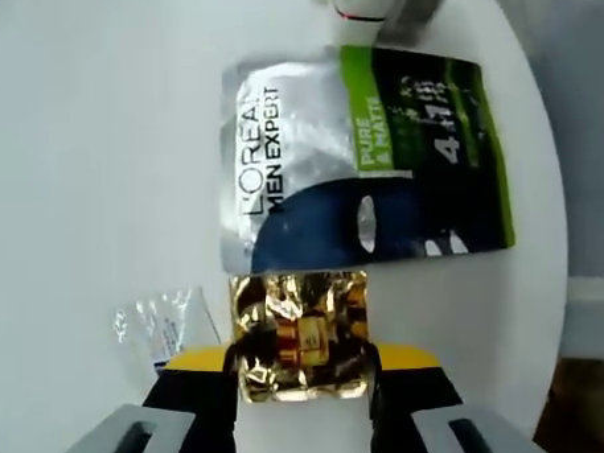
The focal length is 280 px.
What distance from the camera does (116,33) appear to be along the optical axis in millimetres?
135

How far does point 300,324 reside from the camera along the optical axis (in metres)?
0.12

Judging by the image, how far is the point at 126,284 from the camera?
124 millimetres

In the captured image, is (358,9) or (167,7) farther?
(167,7)

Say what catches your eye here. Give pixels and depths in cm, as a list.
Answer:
- shiny gold packet (299, 334): 12.2 cm
- white table (54, 165): 12.7 cm

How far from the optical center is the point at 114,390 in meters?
0.12

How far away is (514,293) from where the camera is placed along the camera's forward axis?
0.424ft

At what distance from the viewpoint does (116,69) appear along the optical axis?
132 mm

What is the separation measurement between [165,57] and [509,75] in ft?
0.77

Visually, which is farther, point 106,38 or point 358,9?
point 106,38

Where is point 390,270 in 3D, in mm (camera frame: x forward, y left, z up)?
(128, -42, -21)

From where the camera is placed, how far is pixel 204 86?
13.2cm

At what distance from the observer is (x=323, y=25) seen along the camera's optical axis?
0.449ft

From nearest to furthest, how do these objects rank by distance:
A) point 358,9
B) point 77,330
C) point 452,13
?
1. point 358,9
2. point 77,330
3. point 452,13

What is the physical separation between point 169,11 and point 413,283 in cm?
23.1

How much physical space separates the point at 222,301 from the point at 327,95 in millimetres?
114

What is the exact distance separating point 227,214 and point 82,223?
92 millimetres

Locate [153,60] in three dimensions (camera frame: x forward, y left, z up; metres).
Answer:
(0.133, 0.091, 0.104)
